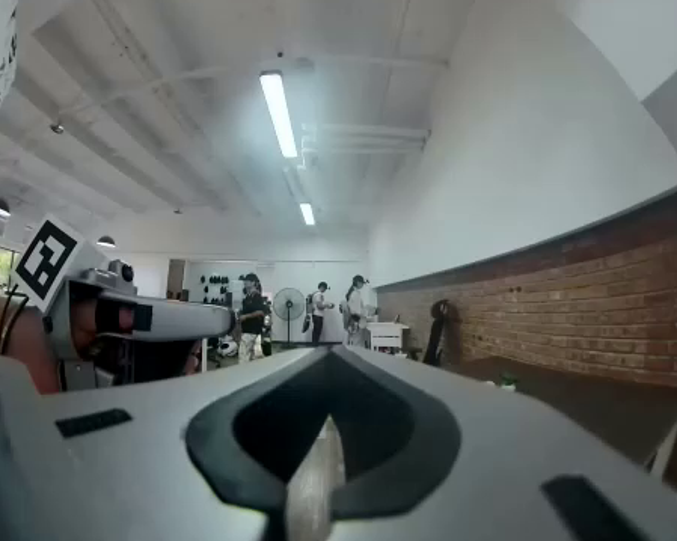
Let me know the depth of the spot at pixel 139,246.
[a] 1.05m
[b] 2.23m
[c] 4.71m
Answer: c
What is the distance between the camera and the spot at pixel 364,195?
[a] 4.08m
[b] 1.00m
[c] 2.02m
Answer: a
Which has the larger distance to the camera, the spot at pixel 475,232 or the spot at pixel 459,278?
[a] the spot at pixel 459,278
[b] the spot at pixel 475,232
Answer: a
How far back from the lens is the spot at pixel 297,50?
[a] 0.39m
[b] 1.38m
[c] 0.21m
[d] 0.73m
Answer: b
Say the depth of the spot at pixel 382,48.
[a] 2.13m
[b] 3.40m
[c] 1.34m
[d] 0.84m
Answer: c
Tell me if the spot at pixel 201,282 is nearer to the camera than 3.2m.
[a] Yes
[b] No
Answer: b
